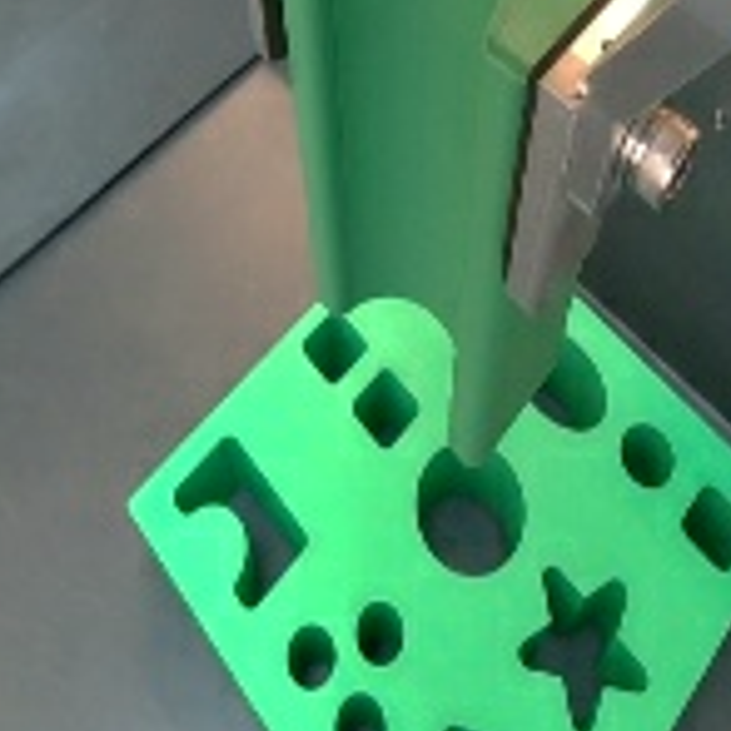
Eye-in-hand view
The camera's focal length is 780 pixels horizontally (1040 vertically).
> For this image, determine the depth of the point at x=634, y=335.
46.6cm
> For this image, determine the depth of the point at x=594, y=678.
38.4cm
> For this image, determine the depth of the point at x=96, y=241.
49.9cm
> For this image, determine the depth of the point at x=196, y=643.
39.9cm
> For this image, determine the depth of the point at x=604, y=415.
39.9cm
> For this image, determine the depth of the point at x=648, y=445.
39.7cm
